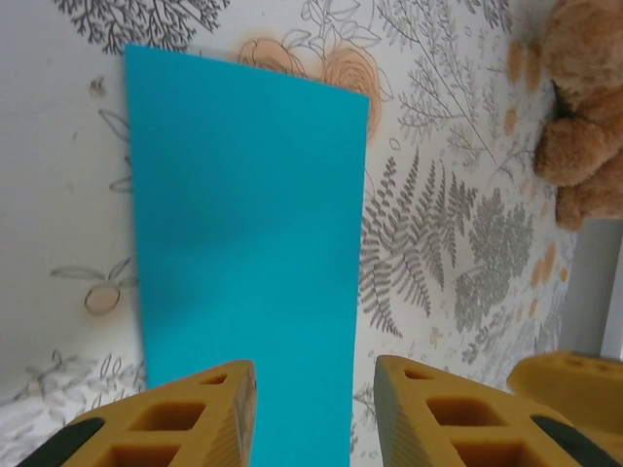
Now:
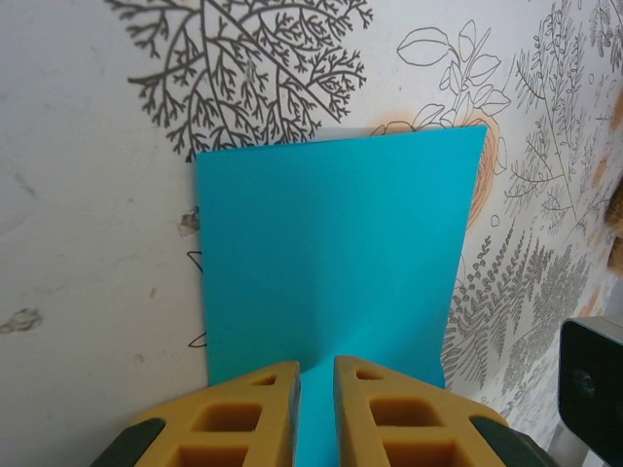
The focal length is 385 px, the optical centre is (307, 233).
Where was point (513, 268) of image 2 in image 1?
[431, 195]
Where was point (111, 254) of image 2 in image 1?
[39, 99]
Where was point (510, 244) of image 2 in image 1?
[420, 171]
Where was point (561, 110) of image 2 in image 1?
[441, 54]
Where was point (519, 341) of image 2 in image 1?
[463, 277]
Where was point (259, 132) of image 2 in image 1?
[144, 30]
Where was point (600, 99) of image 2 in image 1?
[485, 52]
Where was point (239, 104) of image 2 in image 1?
[125, 7]
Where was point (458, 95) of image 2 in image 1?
[323, 26]
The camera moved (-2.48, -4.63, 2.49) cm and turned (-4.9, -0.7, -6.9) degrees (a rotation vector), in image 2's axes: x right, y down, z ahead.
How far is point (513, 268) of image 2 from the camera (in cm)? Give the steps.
Match in image 1: (431, 195)
Lens distortion: small
With the camera's turn undone = (431, 195) rotated by (4.9, 0.7, 6.9) degrees = (443, 177)
Shift in y = 177 − 268 = -91 px
Pixels from centre = 177 − 233 = -56 px
Depth = (focal length × move down − pixels from centre × move ahead) ÷ shift = (385 × (-4.63) − (-56) × 2.49) ÷ (-91) = (-1782.55 − (-139.44)) ÷ (-91) = -1643.11 ÷ (-91) = 18.1 cm
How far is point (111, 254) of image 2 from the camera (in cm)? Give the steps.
Match in image 1: (39, 99)
Lens distortion: small
With the camera's turn undone = (39, 99) rotated by (4.9, 0.7, 6.9) degrees = (56, 30)
Shift in y = 30 − 254 = -224 px
Pixels from centre = 30 − 233 = -203 px
Depth = (focal length × move down − pixels from centre × move ahead) ÷ shift = (385 × (-4.63) − (-203) × 2.49) ÷ (-224) = (-1782.55 − (-505.47)) ÷ (-224) = -1277.08 ÷ (-224) = 5.7 cm
